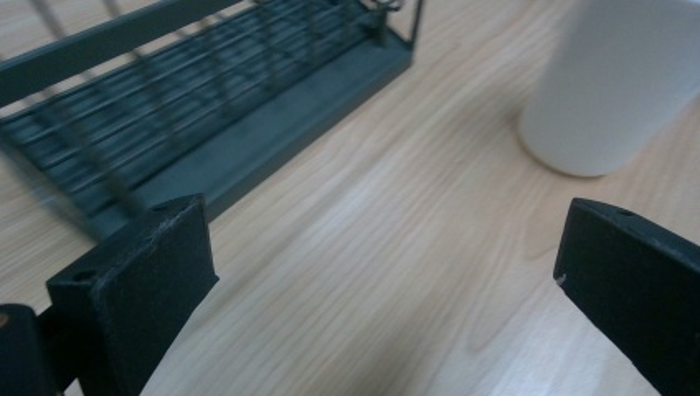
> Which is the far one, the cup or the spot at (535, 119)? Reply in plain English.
The spot at (535, 119), by depth.
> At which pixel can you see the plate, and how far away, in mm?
There isn't a plate in this view.
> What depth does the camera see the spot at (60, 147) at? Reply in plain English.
It's 168 mm away.
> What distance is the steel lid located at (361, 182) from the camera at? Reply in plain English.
I don't see a steel lid.
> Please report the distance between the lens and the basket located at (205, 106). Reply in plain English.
I'd estimate 203 mm.
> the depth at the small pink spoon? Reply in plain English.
No small pink spoon in view, so I can't say.
